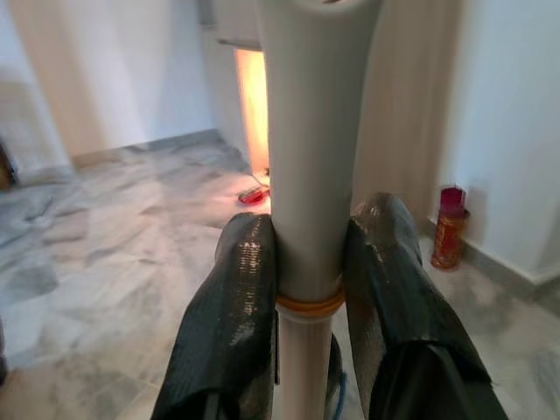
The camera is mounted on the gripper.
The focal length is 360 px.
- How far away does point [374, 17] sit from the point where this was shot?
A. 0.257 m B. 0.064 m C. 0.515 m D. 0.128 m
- B.
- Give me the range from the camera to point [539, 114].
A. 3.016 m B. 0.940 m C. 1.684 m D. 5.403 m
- B.
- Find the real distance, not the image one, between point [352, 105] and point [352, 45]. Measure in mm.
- 11 mm
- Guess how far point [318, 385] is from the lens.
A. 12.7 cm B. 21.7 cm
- A.
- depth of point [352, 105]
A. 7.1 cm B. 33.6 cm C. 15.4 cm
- A.
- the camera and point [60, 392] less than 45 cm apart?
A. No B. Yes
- A.
